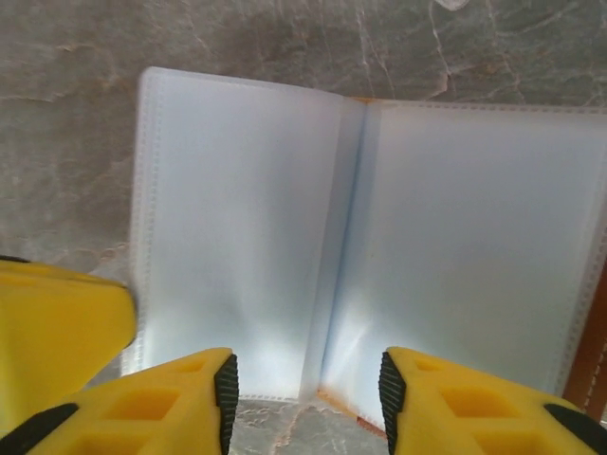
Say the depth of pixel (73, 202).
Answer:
Pixel (73, 202) is at a depth of 18.5 centimeters.
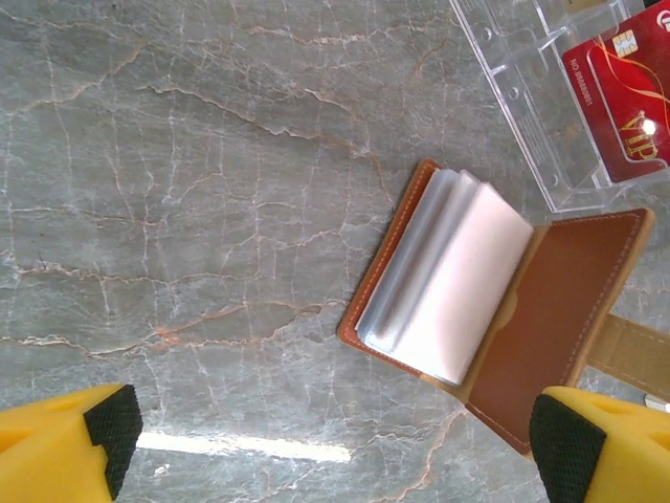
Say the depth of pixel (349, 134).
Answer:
Pixel (349, 134) is at a depth of 19.8 centimeters.
